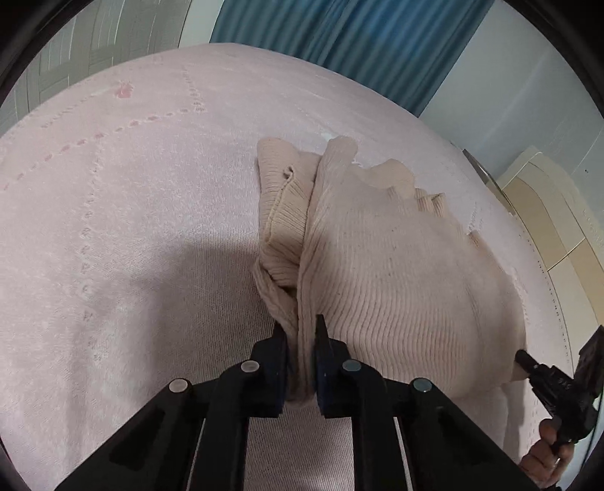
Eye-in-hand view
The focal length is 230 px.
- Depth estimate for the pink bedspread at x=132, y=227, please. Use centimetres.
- 14 centimetres
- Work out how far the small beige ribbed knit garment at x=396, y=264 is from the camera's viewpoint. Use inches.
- 7 inches
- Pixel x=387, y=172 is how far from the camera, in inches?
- 11 inches
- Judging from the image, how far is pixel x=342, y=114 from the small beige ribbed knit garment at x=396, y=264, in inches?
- 17 inches
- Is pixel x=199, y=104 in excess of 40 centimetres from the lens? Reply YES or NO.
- NO
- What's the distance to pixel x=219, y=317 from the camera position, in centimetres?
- 13 centimetres
